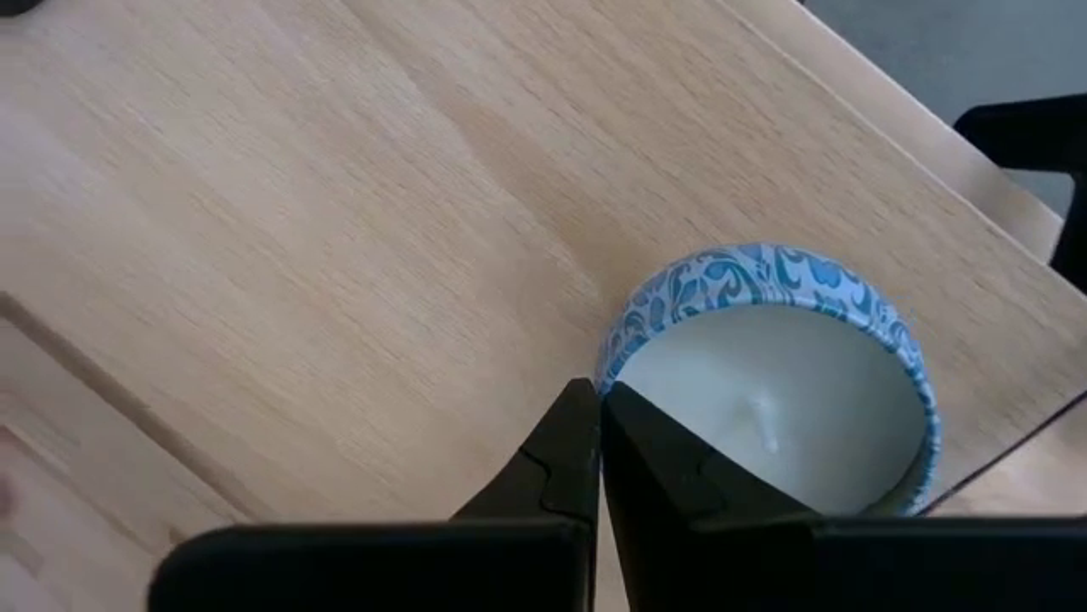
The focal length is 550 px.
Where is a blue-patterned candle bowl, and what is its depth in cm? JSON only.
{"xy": [760, 342], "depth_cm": 9.8}
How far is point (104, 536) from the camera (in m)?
0.432
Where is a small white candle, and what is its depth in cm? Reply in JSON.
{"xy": [771, 379], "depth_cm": 10.3}
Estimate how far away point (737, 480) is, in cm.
6.6
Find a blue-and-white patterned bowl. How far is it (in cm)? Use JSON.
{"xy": [749, 274], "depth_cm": 9.2}
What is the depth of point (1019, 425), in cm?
12.3
